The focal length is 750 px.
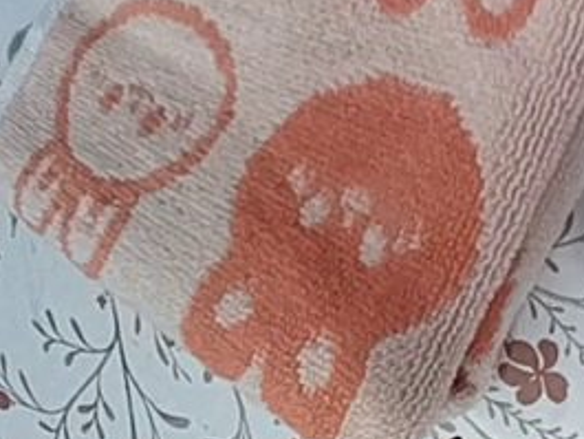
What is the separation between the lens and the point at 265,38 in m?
0.146

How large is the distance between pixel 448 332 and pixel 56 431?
0.148 m

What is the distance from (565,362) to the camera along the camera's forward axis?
136 mm

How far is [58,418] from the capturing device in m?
0.219

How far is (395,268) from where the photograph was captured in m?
0.127

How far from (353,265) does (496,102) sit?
0.037 metres

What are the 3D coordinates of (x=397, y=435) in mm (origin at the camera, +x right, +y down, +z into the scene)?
(18, 37, 124)

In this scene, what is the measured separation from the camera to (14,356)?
227 millimetres

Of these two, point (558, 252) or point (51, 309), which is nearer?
point (558, 252)

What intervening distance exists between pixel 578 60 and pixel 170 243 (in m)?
0.085

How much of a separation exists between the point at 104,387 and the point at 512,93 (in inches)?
5.60

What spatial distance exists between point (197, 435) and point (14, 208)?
0.243 ft

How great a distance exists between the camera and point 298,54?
0.467ft

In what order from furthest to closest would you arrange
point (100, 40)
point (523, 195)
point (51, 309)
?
point (51, 309), point (100, 40), point (523, 195)

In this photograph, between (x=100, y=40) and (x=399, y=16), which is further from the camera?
(x=100, y=40)

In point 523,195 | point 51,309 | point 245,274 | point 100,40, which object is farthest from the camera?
point 51,309

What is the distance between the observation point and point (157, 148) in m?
0.157

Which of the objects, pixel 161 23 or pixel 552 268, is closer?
pixel 552 268

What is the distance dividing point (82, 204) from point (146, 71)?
0.033 metres

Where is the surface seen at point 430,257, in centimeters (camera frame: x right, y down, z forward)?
(2.3, 0.6, 12.4)

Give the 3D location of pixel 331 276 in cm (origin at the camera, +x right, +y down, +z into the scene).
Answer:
(0.7, 1.0, 13.3)

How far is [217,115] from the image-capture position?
15.3cm

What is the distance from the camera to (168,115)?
0.518 ft
